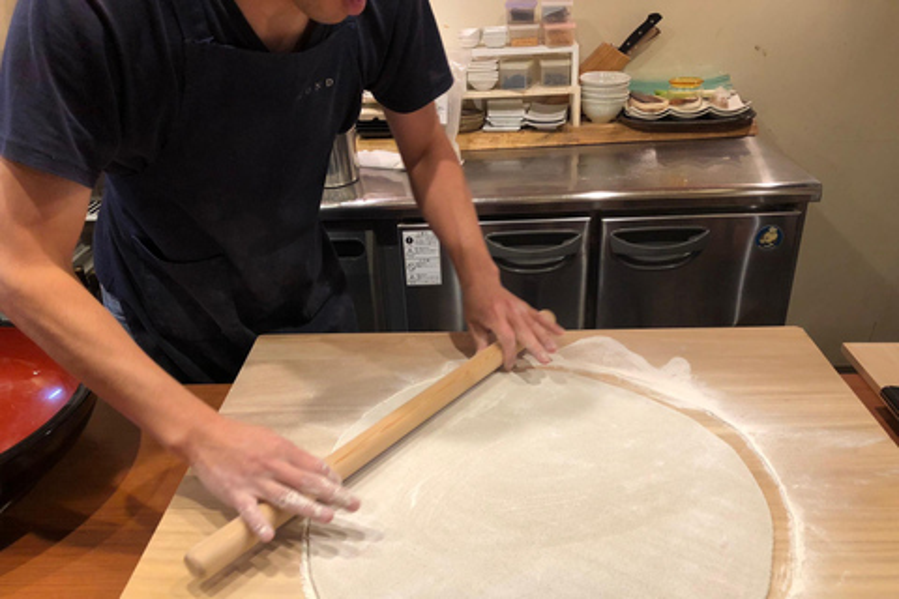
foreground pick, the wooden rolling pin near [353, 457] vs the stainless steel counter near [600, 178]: The wooden rolling pin.
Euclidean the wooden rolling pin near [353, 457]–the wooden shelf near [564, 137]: 1.4 metres.
